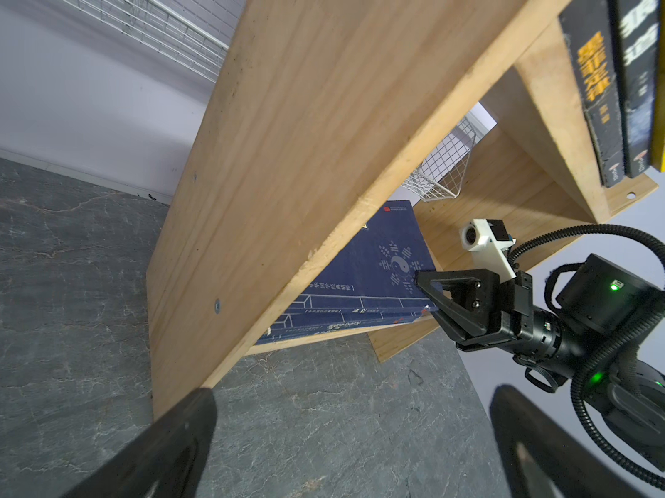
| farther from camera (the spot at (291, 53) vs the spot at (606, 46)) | spot at (291, 53) |
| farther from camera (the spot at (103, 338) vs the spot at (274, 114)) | spot at (103, 338) |
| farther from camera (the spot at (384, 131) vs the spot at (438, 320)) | spot at (438, 320) |
